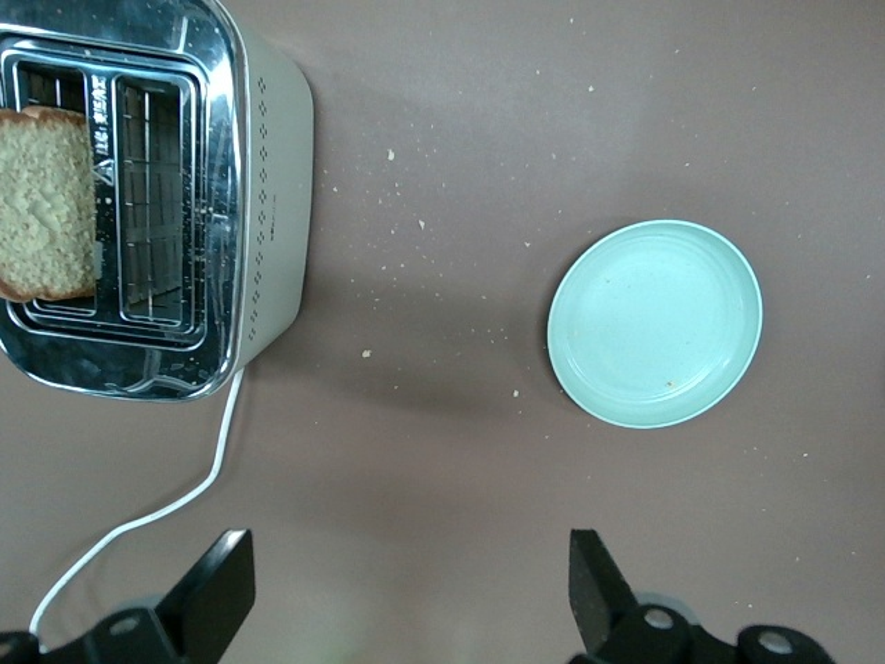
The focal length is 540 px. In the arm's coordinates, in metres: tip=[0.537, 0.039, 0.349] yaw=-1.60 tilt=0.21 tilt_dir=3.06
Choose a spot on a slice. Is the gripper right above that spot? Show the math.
Slice: pixel (47, 192)
Going straight down, the gripper lands at: (439, 293)
Error right in the picture ≈ -0.212 m
Error up in the picture ≈ 0.102 m
Picture right, in the arm's axes = (cos(yaw), sin(yaw)) = (cos(-1.60), sin(-1.60)) = (-0.029, -1.000)
Picture up, in the arm's axes = (-sin(yaw), cos(yaw)) = (1.000, -0.029)
Move = error right * picture right + error up * picture up = -0.212 * (-0.029, -1.000) + 0.102 * (1.000, -0.029) = (0.108, 0.209) m
Goal = tip + move = (0.537, 0.039) + (0.108, 0.209) = (0.645, 0.248) m
Distance to move = sqrt(0.108^2 + 0.209^2) = 0.235 m
Lined up (within 0.02 m)? 0.235 >= 0.02, so no
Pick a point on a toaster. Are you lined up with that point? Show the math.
Toaster: pixel (198, 114)
Going straight down, the gripper lands at: (439, 293)
Error right in the picture ≈ -0.126 m
Error up in the picture ≈ 0.141 m
Picture right, in the arm's axes = (cos(yaw), sin(yaw)) = (cos(-1.60), sin(-1.60)) = (-0.029, -1.000)
Picture up, in the arm's axes = (-sin(yaw), cos(yaw)) = (1.000, -0.029)
Move = error right * picture right + error up * picture up = -0.126 * (-0.029, -1.000) + 0.141 * (1.000, -0.029) = (0.145, 0.122) m
Goal = tip + move = (0.537, 0.039) + (0.145, 0.122) = (0.682, 0.161) m
Distance to move = sqrt(0.145^2 + 0.122^2) = 0.189 m
Lined up (within 0.02 m)? 0.189 >= 0.02, so no
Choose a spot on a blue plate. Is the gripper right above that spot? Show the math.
Blue plate: pixel (656, 324)
Going straight down, the gripper lands at: (439, 293)
Error right in the picture ≈ 0.204 m
Error up in the picture ≈ -0.033 m
Picture right, in the arm's axes = (cos(yaw), sin(yaw)) = (cos(-1.60), sin(-1.60)) = (-0.029, -1.000)
Picture up, in the arm's axes = (-sin(yaw), cos(yaw)) = (1.000, -0.029)
Move = error right * picture right + error up * picture up = 0.204 * (-0.029, -1.000) + (-0.033) * (1.000, -0.029) = (-0.039, -0.203) m
Goal = tip + move = (0.537, 0.039) + (-0.039, -0.203) = (0.498, -0.164) m
Distance to move = sqrt((-0.039)^2 + (-0.203)^2) = 0.207 m
Lined up (within 0.02 m)? 0.207 >= 0.02, so no
